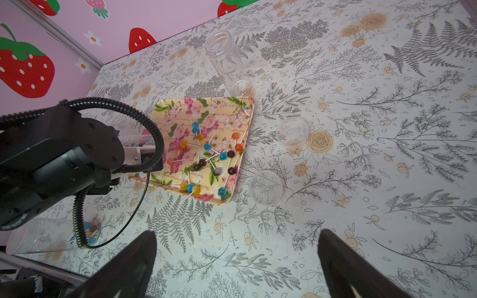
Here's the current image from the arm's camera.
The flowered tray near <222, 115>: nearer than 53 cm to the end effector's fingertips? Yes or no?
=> yes
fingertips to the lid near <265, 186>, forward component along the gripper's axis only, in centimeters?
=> 16.5 cm
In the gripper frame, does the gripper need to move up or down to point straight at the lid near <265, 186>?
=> down
